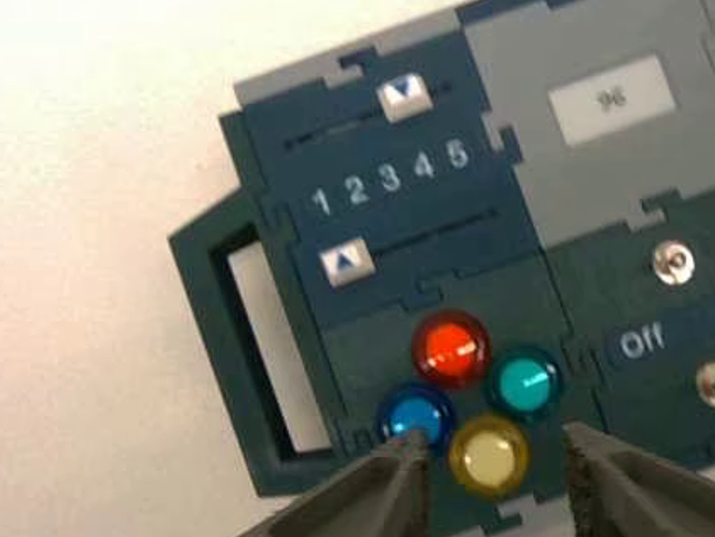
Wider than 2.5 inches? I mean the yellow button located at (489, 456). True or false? False
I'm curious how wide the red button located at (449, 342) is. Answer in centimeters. 3.1
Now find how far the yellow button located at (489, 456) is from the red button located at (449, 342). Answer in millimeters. 49
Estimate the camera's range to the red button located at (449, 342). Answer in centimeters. 30.0
